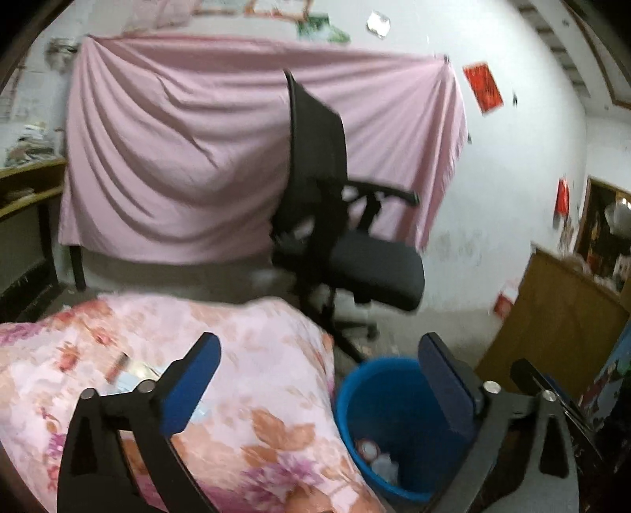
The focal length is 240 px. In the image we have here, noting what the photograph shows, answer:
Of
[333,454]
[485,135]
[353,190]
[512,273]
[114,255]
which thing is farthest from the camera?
[512,273]

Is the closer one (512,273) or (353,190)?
(353,190)

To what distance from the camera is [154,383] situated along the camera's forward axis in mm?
63

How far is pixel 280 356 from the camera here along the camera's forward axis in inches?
9.90

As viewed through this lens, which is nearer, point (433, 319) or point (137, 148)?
point (137, 148)

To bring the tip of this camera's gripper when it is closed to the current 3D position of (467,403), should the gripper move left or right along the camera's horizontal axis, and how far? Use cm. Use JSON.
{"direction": "right", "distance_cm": 4.9}

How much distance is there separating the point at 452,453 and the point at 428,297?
1286 millimetres

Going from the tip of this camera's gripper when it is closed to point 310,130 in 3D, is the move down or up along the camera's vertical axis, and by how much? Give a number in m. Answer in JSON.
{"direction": "up", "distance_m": 0.415}

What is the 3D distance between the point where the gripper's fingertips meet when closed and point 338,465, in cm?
13.4

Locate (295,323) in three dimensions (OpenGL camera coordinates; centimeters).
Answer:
(-2.9, -7.9, -32.9)

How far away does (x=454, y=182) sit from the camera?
116.0cm

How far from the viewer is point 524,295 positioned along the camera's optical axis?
52.4 centimetres

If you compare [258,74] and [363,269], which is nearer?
[363,269]

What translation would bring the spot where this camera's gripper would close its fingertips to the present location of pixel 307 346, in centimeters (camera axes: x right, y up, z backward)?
(-1.2, -6.6, -16.3)

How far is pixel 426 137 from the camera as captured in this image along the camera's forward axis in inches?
38.36

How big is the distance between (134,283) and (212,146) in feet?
2.541

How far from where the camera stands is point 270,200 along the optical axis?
935 millimetres

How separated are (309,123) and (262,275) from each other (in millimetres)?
724

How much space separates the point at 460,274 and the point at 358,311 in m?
0.776

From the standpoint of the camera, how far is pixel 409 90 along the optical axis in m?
0.875

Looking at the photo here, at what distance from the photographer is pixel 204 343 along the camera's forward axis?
3.72 inches

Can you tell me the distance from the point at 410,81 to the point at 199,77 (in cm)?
95.2

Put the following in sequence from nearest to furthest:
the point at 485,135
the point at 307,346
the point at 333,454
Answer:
the point at 333,454, the point at 307,346, the point at 485,135

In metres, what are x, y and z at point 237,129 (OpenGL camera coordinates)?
(-0.307, 0.529, -0.793)

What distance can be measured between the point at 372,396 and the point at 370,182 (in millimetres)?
391

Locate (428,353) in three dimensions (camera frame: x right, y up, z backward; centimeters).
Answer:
(5.0, -3.9, -9.5)

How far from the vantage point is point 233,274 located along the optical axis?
1086mm
